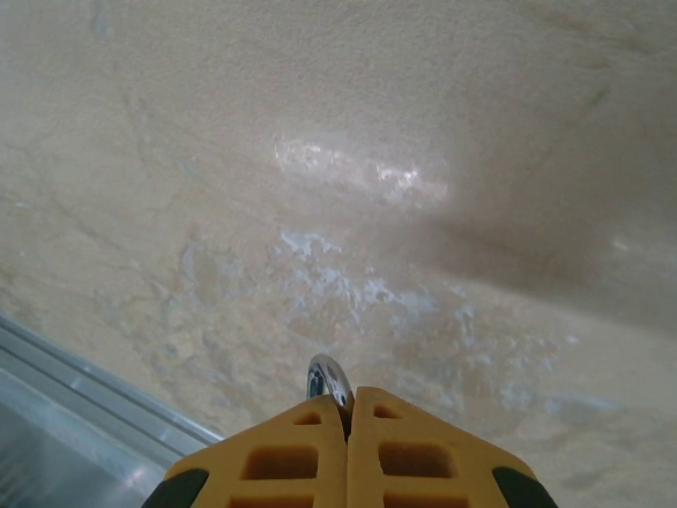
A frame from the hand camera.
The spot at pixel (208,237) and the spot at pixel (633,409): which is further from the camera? spot at pixel (208,237)
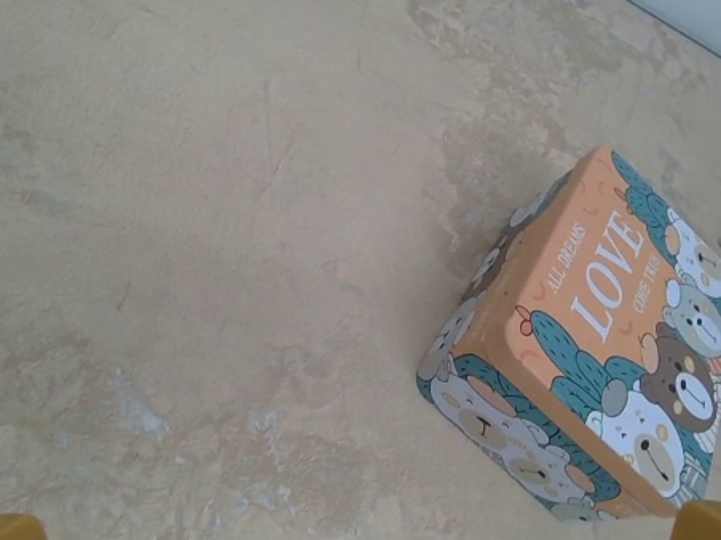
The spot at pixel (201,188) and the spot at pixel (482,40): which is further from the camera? spot at pixel (482,40)
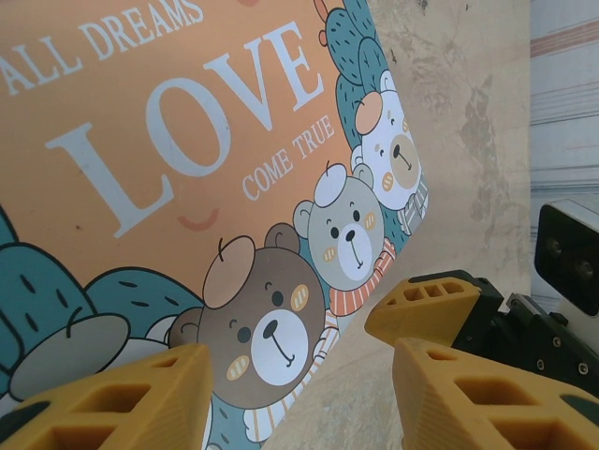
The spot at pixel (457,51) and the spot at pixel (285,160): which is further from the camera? spot at pixel (457,51)
